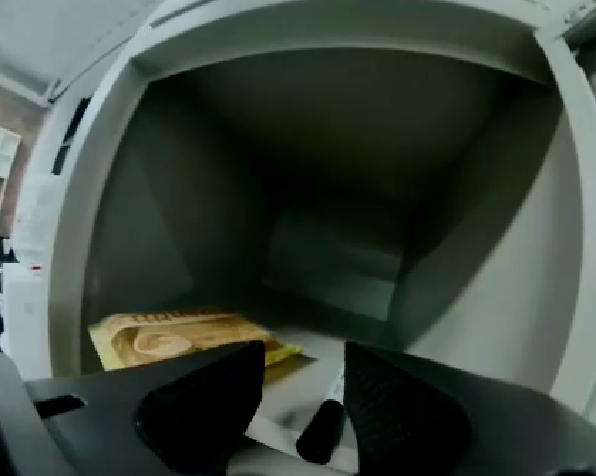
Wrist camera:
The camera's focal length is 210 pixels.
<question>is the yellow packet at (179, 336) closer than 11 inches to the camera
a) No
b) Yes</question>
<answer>b</answer>
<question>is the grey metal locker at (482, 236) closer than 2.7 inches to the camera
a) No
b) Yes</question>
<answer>a</answer>
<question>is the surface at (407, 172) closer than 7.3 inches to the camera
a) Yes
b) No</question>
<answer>b</answer>
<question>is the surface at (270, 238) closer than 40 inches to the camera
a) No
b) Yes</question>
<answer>b</answer>
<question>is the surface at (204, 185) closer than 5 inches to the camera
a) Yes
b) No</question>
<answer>b</answer>
